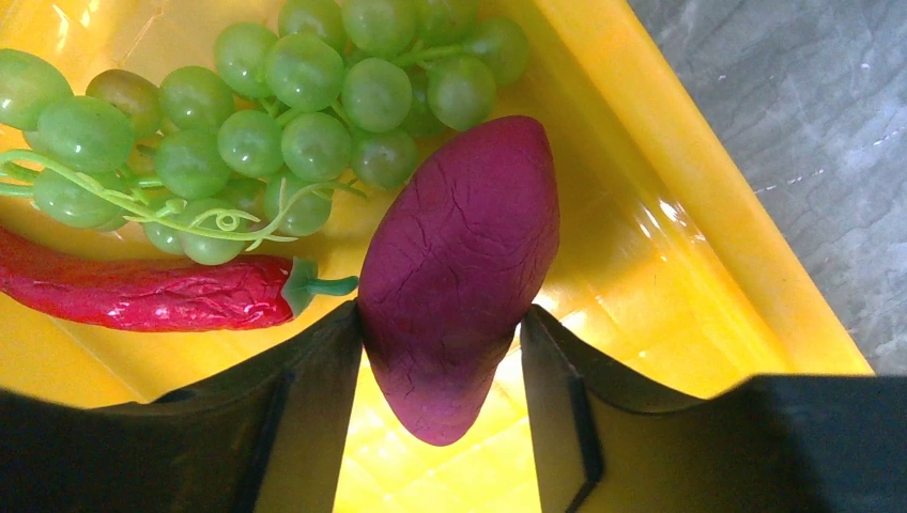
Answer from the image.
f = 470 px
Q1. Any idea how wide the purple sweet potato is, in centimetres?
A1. 4.6 centimetres

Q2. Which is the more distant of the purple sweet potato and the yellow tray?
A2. the purple sweet potato

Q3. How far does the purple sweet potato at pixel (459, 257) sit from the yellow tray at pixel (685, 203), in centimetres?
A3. 5.2 centimetres

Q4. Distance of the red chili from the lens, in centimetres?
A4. 15.3 centimetres

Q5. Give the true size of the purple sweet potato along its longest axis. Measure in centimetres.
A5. 9.3 centimetres

